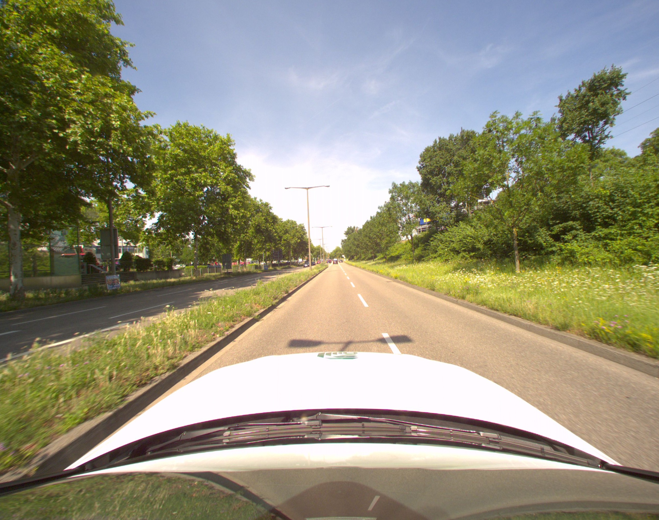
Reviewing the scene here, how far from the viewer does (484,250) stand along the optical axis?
55.1ft

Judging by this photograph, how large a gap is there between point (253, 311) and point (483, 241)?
59.0ft

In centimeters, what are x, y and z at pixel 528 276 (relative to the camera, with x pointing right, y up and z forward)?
(849, -79, 1079)

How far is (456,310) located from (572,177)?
6859 mm

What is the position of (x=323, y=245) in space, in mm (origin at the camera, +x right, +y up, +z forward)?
(-2790, 3401, 63342)

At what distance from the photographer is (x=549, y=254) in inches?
524

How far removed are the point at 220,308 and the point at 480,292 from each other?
25.0ft

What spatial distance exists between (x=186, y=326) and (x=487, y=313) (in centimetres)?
706

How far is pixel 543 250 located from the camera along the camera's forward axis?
13781 mm

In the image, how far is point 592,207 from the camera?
456 inches

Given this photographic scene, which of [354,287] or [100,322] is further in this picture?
[354,287]

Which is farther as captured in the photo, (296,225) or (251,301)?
(296,225)

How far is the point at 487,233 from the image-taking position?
59.8ft

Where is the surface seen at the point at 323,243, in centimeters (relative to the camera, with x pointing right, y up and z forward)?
(-283, 381, 6337)

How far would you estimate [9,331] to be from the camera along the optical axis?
6.45 metres

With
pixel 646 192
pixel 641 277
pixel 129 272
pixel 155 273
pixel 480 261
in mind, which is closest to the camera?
pixel 641 277

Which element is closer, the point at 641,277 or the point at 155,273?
the point at 641,277

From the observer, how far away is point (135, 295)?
14.6 metres

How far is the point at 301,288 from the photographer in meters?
13.5

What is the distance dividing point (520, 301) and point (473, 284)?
2749 mm

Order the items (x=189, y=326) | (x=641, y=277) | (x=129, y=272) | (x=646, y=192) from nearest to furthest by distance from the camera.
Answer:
(x=189, y=326)
(x=641, y=277)
(x=646, y=192)
(x=129, y=272)

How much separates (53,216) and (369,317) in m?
20.7

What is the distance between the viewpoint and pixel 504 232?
56.3ft
